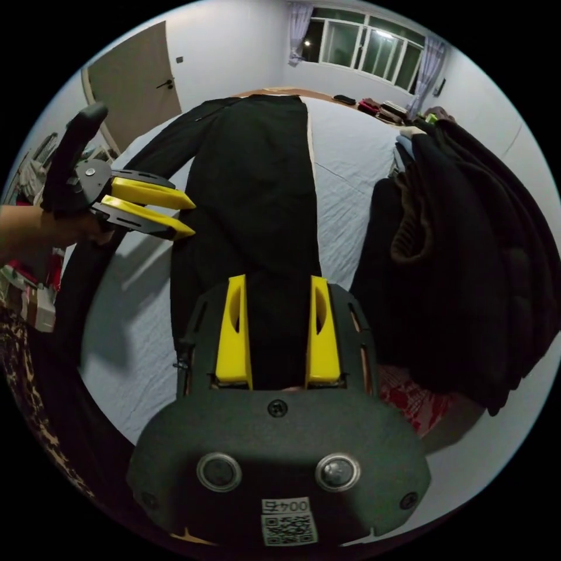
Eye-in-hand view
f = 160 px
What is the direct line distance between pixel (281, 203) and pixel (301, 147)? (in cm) Roughly 18.8 centimeters in a straight line.
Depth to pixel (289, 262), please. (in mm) I'd say 197 millimeters.
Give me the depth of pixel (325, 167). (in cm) Its depth is about 27.8 centimeters.
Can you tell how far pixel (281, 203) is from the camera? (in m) It's roughly 0.225 meters from the lens.
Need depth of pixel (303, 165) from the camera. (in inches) I'd say 10.1 inches.
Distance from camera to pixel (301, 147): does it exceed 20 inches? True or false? false
